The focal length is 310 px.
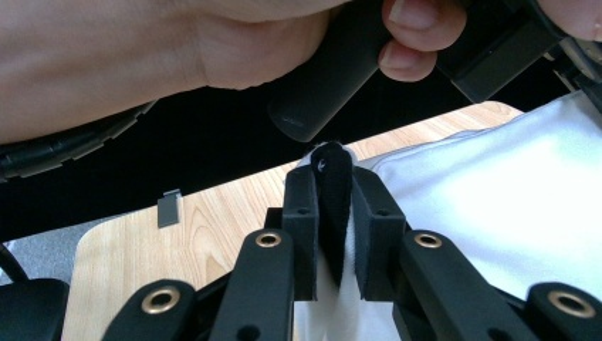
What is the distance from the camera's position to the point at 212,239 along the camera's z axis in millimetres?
306

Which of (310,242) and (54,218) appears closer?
(310,242)

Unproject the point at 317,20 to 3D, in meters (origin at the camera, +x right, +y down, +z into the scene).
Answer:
(0.005, -0.039, 0.079)

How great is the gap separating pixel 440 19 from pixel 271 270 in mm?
75

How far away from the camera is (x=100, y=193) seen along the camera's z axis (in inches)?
43.73

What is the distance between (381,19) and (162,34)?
0.055 m

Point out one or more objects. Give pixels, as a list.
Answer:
- white cloth (497, 213)

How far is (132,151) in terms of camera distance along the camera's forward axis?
1012 millimetres

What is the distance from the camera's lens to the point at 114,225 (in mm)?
332

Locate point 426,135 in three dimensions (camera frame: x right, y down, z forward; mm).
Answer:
(174, -49, 422)

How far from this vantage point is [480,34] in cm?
8.8

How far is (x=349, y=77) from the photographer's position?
0.092m

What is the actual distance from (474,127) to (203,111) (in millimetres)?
767

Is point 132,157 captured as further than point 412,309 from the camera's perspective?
Yes

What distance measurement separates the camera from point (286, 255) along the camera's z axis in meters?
0.080

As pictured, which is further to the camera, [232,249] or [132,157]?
[132,157]

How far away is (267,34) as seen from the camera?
6.8 cm
